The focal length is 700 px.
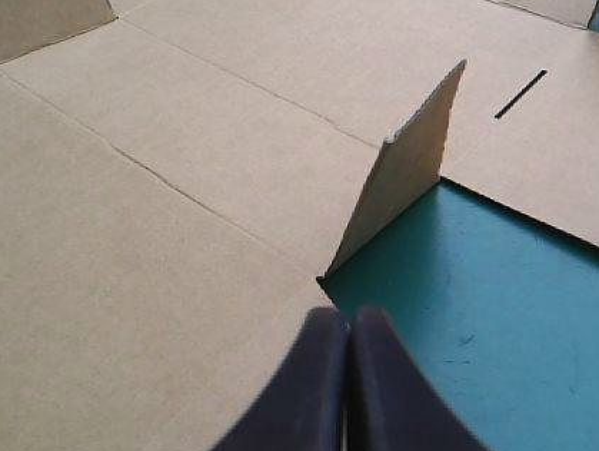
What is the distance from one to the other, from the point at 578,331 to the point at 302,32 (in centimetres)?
28.2

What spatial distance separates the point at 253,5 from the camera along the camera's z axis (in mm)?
518

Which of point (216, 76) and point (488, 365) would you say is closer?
point (488, 365)

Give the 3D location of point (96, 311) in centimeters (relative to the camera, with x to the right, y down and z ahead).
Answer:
(-9.2, 3.8, 33.1)

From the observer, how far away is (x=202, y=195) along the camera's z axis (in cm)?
38.0

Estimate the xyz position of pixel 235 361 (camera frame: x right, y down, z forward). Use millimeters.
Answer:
(-27, 57, 308)

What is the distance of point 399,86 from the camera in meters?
0.438

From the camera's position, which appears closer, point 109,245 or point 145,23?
point 109,245

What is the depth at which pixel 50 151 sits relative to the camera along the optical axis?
0.413 m

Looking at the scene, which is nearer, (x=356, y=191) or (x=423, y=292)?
(x=423, y=292)

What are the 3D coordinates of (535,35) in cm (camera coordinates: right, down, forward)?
(16.1, -13.0, 46.7)

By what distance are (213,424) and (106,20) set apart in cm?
33.3

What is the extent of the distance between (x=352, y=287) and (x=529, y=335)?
3.21 inches

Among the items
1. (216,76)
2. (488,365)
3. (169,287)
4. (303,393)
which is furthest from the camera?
(216,76)

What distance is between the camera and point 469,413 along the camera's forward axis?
28.6 cm

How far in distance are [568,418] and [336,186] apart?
0.161m

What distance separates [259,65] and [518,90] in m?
0.167

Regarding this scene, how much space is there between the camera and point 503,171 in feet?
1.242

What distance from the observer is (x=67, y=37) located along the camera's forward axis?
1.635 ft

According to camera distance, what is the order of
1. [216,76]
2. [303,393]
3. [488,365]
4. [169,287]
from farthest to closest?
1. [216,76]
2. [169,287]
3. [488,365]
4. [303,393]

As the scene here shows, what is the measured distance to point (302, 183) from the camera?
381mm

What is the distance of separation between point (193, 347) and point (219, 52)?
0.235 metres

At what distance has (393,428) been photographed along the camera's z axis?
0.272 ft
